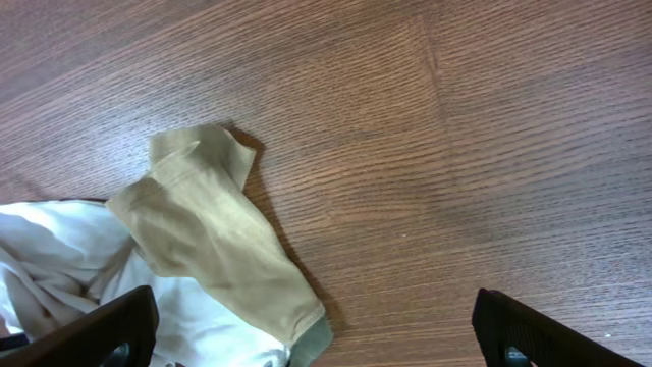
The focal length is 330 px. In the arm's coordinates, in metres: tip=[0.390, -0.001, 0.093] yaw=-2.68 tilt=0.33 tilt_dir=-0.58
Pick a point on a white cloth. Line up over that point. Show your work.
White cloth: at (71, 261)
Where the gripper would land: (353, 216)
Offset right in the picture ≈ -0.201 m
Offset up in the picture ≈ -0.043 m
Picture right, in the arm's axes = (cos(yaw), sin(yaw)) = (cos(-2.68), sin(-2.68)) = (-0.895, -0.445)
Picture up, in the arm's axes = (-sin(yaw), cos(yaw)) = (0.445, -0.895)
Move = offset right × picture right + offset up × picture up = -0.201 × (-0.895, -0.445) + (-0.043) × (0.445, -0.895) = (0.161, 0.128) m
Target = tip + move = (0.390, -0.001) + (0.161, 0.128) = (0.551, 0.127) m
Length of the move = √(0.161² + 0.128²) = 0.206 m
Lined up already (within 0.02 m)? 0.206 ≥ 0.02, so no
